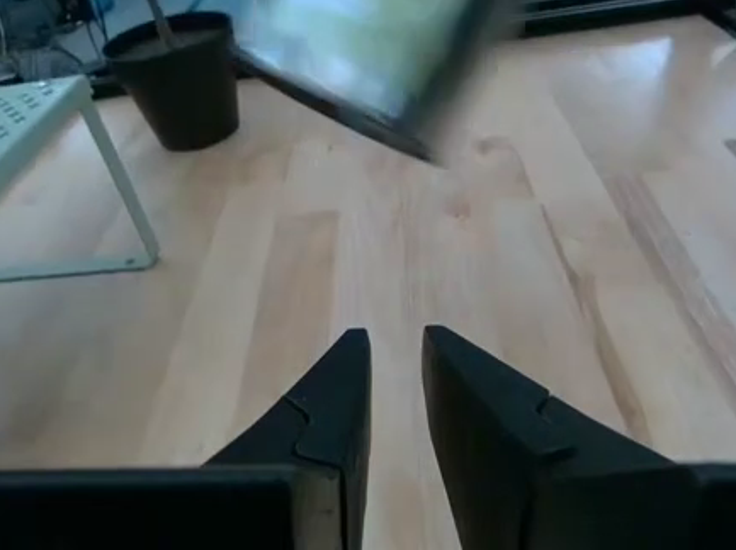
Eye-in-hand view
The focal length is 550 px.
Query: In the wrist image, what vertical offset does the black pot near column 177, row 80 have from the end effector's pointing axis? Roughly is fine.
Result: up by 3 centimeters
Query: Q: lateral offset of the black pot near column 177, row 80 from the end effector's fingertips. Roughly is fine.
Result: left by 15 centimeters
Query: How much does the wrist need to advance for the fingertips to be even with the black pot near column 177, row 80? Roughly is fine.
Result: 40 centimeters
